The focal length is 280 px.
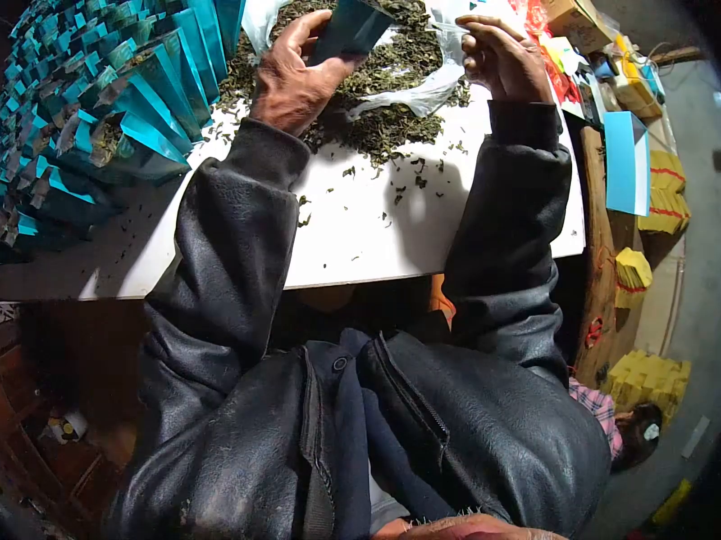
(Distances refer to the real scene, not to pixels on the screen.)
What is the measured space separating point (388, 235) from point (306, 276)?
10.1 cm

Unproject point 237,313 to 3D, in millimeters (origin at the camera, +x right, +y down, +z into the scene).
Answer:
(-101, 37, 212)

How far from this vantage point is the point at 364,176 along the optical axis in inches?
11.64

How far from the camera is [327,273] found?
0.30m

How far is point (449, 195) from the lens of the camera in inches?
12.43

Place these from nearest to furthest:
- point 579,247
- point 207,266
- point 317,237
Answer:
1. point 207,266
2. point 317,237
3. point 579,247

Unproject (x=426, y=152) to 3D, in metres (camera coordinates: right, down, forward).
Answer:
(0.082, -0.141, 0.306)

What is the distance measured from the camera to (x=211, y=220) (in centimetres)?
19.2

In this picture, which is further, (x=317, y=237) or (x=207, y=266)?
(x=317, y=237)

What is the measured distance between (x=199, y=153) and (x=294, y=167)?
0.14 m

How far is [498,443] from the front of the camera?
0.466 ft

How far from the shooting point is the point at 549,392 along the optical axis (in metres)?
0.18

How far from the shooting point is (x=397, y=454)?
0.513ft

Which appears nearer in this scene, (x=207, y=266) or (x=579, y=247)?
(x=207, y=266)

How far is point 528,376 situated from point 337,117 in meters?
0.33

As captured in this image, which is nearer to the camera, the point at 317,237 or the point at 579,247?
the point at 317,237

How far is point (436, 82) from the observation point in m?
0.27

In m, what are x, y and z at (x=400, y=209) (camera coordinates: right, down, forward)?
(0.046, -0.067, 0.306)

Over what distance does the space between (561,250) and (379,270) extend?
31.8 cm

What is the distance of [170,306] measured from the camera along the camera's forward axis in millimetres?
199

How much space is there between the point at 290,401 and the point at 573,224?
19.30 inches

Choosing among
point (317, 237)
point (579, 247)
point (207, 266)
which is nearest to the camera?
point (207, 266)

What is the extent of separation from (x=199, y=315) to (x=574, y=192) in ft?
1.86
